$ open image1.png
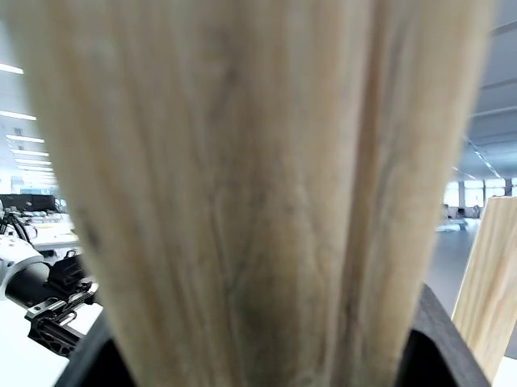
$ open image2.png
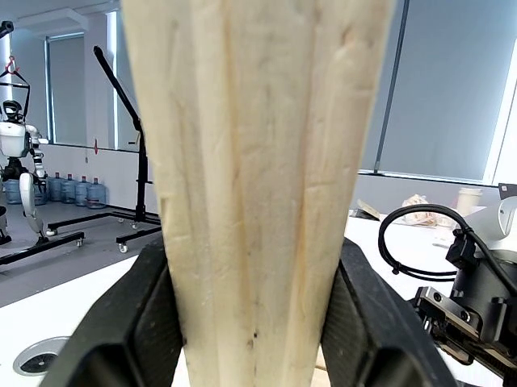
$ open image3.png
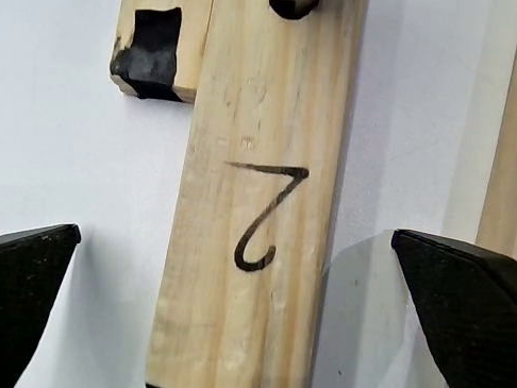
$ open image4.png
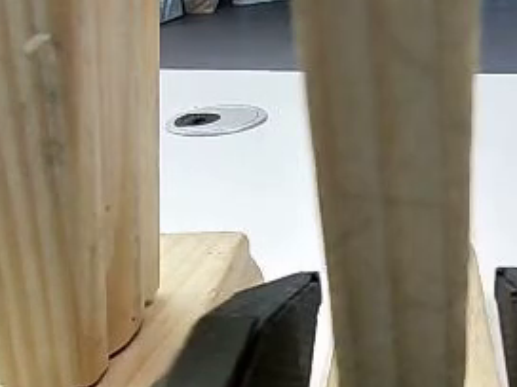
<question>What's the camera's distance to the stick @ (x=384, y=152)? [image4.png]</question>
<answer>5.4 cm</answer>
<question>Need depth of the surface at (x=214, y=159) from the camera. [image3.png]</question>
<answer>8.7 cm</answer>
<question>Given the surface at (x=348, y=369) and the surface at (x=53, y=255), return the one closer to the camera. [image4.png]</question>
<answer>The surface at (x=348, y=369)</answer>
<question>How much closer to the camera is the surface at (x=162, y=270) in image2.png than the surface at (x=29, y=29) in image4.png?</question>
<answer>6.1 cm</answer>
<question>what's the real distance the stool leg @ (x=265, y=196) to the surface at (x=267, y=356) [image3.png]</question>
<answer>4.0 cm</answer>
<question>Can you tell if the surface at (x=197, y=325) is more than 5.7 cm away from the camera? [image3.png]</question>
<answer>Yes</answer>
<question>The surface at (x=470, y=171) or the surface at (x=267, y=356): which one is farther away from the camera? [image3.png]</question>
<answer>The surface at (x=470, y=171)</answer>
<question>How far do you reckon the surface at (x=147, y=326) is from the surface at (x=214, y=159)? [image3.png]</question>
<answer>5.4 cm</answer>
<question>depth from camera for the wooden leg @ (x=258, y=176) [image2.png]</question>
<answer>5.3 cm</answer>
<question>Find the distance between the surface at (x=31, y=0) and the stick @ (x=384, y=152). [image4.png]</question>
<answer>9.2 cm</answer>
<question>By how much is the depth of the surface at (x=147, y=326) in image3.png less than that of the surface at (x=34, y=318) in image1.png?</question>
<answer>15.0 cm</answer>
